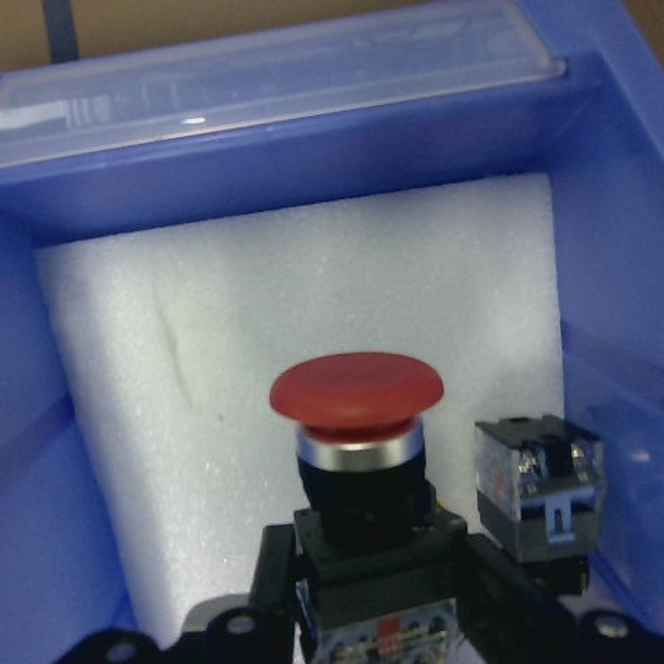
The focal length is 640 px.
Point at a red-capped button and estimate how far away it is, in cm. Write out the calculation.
Position in the image: (349, 393)
Edges: (272, 403), (442, 382)
Size in pixels = √((442 - 272)² + (403 - 382)²) = 171 px
Physical size ≈ 4.0 cm
Depth = focal length · physical size / size in pixels = 640 · 4.0 / 171 = 15.0 cm
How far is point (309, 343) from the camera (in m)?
0.215
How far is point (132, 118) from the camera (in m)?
0.164
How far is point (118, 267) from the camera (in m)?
0.207
